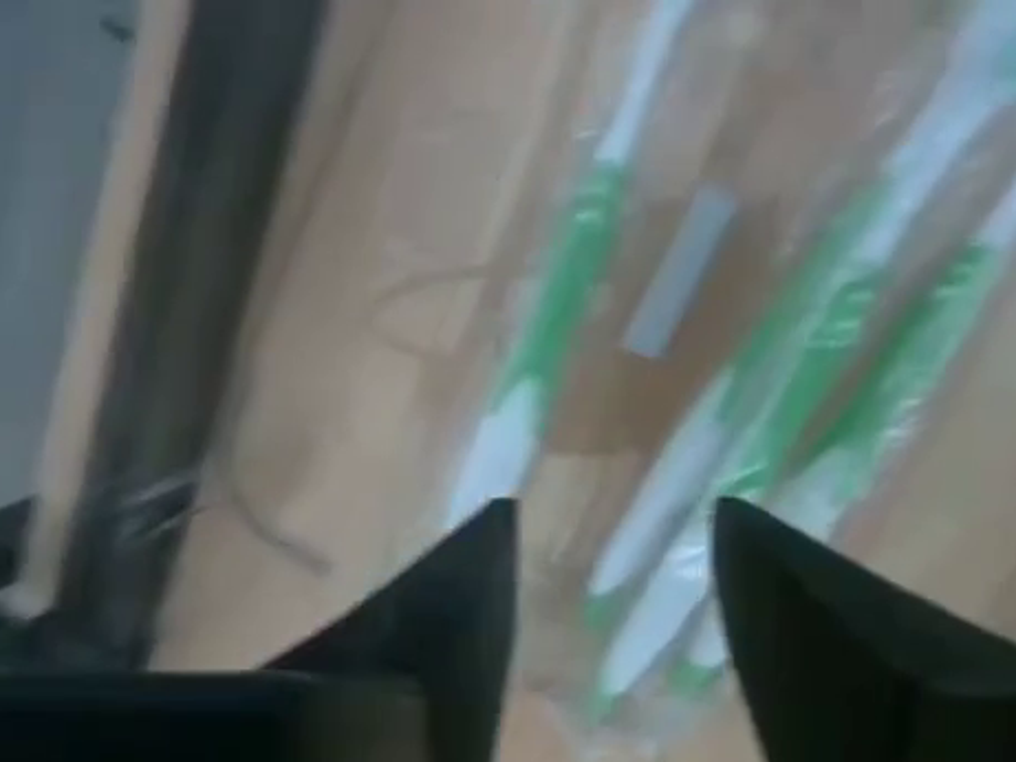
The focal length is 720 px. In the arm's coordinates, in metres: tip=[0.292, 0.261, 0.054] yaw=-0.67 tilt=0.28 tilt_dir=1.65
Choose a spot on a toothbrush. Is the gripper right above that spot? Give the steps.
Toothbrush: pixel (501, 454)
Where the gripper would land: (655, 451)
Offset right in the picture ≈ -0.037 m
Offset up in the picture ≈ -0.002 m
Picture right, in the arm's axes = (cos(yaw), sin(yaw)) = (cos(-0.67), sin(-0.67)) = (0.784, -0.621)
Picture up, in the arm's axes = (-sin(yaw), cos(yaw)) = (0.621, 0.784)
Move = offset right × picture right + offset up × picture up = -0.037 × (0.784, -0.621) + (-0.002) × (0.621, 0.784) = (-0.030, 0.021) m
Target = tip + move = (0.292, 0.261) + (-0.030, 0.021) = (0.262, 0.282) m
Distance to move = √((-0.030)² + 0.021²) = 0.037 m
Lined up (within 0.02 m)? 0.037 ≥ 0.02, so no
